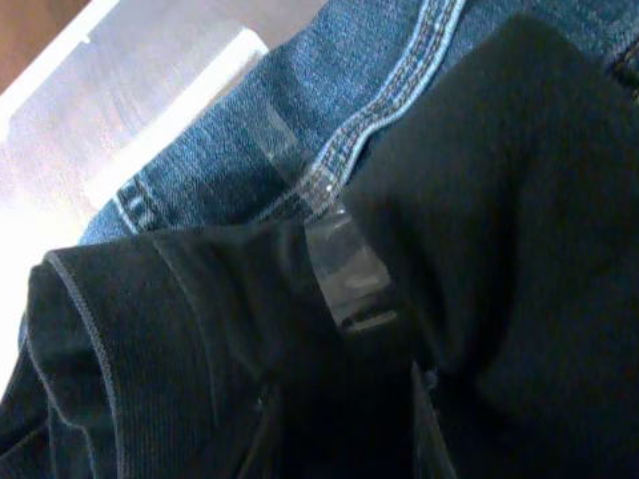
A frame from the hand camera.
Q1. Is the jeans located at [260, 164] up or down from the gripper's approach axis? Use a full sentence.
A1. For pointing at the jeans located at [260, 164], the required vertical shift in gripper coordinates is up.

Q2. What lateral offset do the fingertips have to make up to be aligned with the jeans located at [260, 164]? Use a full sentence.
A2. The sideways correction needed to align the end effector with the jeans located at [260, 164] is 0.8 inches to the left.

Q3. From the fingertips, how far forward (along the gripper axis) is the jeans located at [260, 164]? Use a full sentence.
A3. The fingertips would draw even with the jeans located at [260, 164] after a forward move of 2.0 inches.

